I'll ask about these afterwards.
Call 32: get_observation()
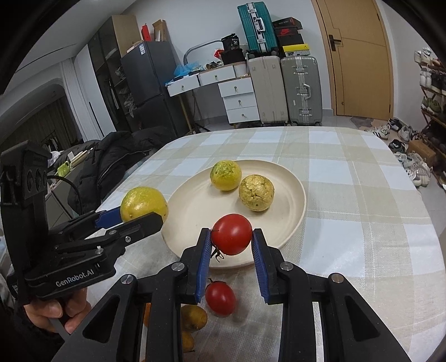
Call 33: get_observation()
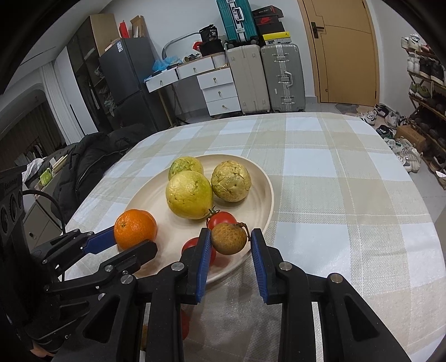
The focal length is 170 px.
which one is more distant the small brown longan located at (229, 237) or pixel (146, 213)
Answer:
pixel (146, 213)
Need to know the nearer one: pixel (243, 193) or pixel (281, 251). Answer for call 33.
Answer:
pixel (281, 251)
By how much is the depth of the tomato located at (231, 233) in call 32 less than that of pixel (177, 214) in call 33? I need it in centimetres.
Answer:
7.1
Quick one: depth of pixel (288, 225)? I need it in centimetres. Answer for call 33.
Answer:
16.7
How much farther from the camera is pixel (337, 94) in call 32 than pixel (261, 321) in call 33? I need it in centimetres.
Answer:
142.0
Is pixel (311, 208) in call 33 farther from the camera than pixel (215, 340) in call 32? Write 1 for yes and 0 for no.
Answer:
1
